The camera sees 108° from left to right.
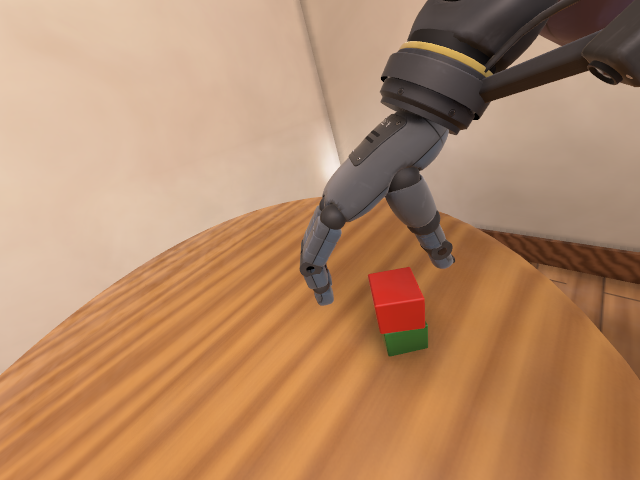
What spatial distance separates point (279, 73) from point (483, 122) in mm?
838

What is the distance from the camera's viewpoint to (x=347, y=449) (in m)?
0.19

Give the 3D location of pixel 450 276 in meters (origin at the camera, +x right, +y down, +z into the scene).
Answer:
(0.169, 0.047, 0.301)

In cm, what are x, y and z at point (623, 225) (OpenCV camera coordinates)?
(97.5, -4.7, 74.7)

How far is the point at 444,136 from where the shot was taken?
13.5 cm

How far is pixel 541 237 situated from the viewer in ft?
3.02

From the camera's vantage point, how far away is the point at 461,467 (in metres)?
0.17

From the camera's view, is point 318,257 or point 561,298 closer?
point 318,257

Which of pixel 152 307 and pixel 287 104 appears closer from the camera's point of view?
pixel 152 307

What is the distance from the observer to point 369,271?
0.35 metres

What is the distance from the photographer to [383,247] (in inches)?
15.21

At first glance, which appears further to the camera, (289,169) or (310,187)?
(310,187)

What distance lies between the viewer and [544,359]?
7.98 inches

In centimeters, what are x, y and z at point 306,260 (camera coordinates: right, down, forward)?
(-1.0, 1.5, 16.8)

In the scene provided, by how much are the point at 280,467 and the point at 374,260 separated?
26.3cm

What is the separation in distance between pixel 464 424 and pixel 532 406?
5.4 cm

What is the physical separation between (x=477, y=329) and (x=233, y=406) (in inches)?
10.56

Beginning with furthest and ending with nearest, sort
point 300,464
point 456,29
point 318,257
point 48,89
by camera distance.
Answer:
point 48,89, point 300,464, point 318,257, point 456,29

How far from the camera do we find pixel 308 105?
1151 millimetres

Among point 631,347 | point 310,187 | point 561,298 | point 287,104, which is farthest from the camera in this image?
point 310,187

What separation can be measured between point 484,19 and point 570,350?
0.26 meters

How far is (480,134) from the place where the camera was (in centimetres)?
85.7

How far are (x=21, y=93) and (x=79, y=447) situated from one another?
31.51 inches
